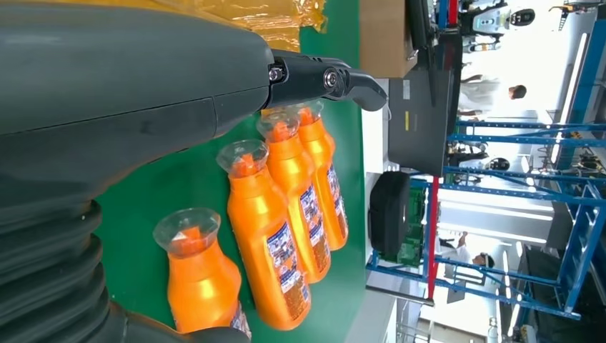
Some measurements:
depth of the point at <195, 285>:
28.7 cm
